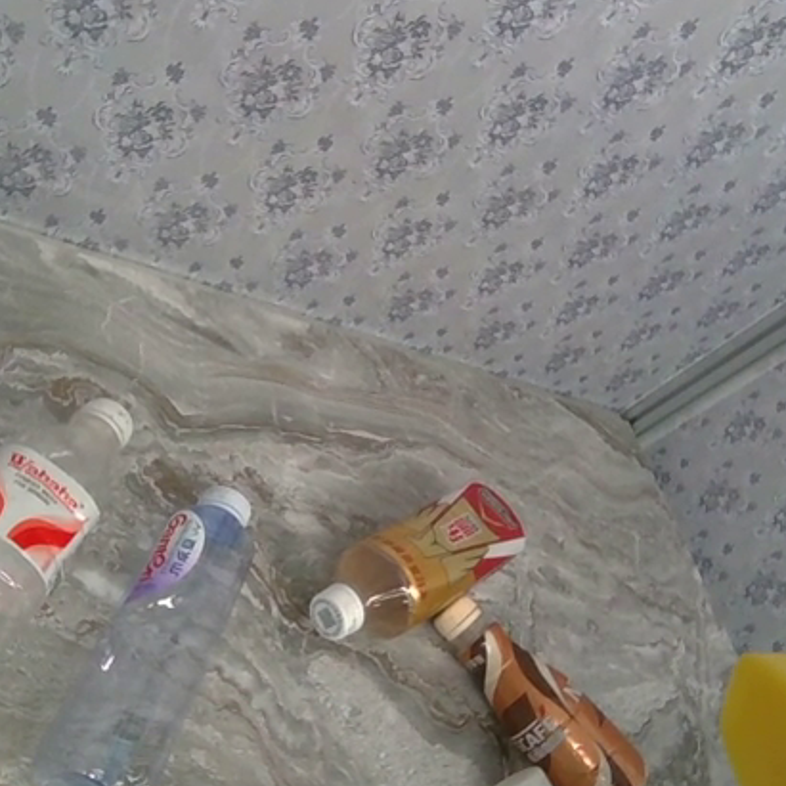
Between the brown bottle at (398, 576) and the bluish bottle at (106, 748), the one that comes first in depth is the bluish bottle.
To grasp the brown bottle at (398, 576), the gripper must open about 6 cm.
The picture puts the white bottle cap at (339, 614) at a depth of 44 cm.
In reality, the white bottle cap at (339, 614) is 3 cm wide.
